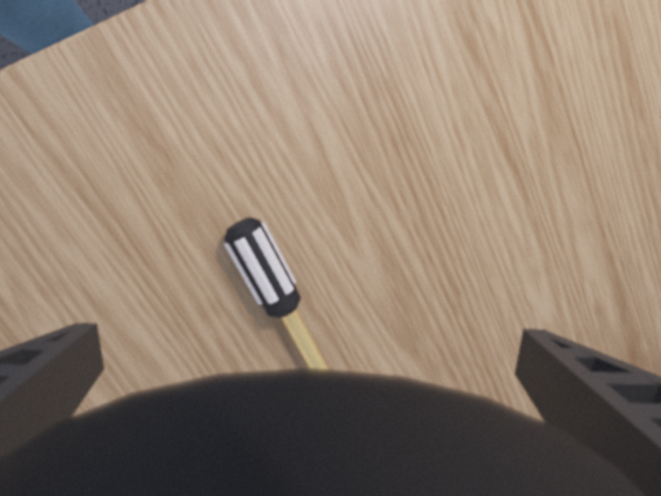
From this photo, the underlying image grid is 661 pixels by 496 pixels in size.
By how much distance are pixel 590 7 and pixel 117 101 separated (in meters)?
0.230

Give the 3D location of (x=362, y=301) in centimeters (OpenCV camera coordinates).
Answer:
(1.6, 2.7, 21.6)

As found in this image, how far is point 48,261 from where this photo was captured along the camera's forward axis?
0.568ft

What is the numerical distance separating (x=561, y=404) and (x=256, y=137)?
0.494ft

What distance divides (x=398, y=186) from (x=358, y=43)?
0.067 metres

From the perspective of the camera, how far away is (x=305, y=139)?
7.59 inches

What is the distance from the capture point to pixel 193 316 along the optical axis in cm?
19.4

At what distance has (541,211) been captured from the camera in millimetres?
235

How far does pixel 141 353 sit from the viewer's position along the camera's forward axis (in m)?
0.190

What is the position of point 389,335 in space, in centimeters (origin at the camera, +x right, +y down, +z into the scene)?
(3.0, 4.5, 22.4)

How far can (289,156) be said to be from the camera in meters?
0.192

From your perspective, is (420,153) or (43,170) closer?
(43,170)

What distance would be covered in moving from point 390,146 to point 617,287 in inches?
6.62

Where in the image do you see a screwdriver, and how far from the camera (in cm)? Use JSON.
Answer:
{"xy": [270, 281], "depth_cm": 18.2}

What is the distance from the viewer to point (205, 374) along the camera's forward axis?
0.200 meters

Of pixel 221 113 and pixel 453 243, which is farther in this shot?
pixel 453 243

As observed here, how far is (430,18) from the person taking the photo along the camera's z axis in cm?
19.8
